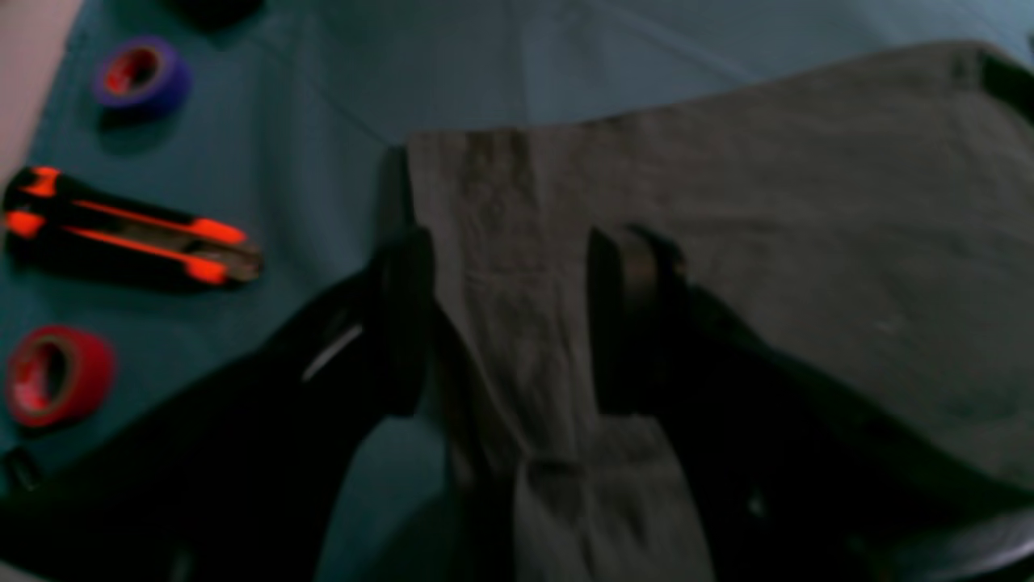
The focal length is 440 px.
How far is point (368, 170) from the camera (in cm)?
24.8
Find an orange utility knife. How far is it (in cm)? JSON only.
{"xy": [84, 231], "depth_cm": 22.2}
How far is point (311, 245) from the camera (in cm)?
23.4
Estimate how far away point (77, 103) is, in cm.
26.6
